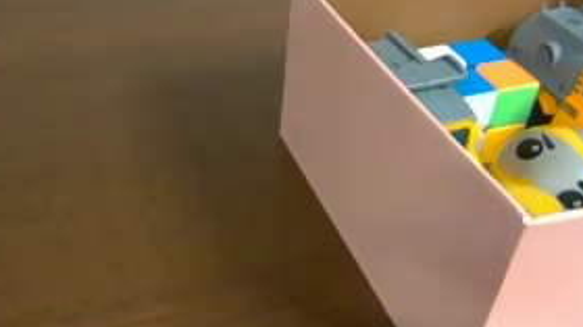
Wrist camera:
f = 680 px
How much distance separates the camera from point (357,86)?

approx. 12.0 inches

From the camera, how far is point (178,171)?

approx. 14.7 inches

From this vantage point, how far off is point (84,19)?

approx. 19.8 inches

Point (180,78) — depth?

approx. 17.6 inches

Can you tell how far point (319,223) is from the camera?

approx. 13.9 inches

